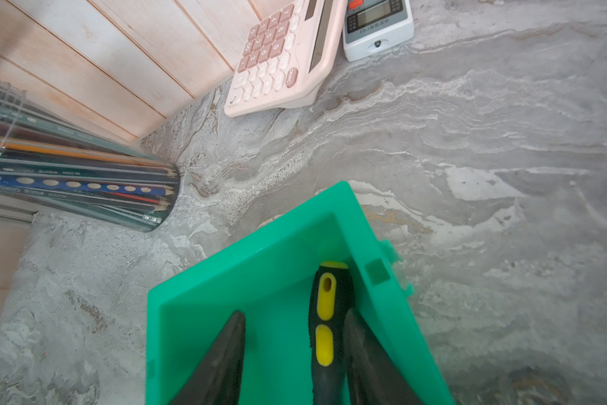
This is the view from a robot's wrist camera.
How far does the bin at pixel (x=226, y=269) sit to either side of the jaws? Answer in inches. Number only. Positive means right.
-1.4
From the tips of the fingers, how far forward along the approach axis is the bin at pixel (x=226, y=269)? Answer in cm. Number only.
2.8
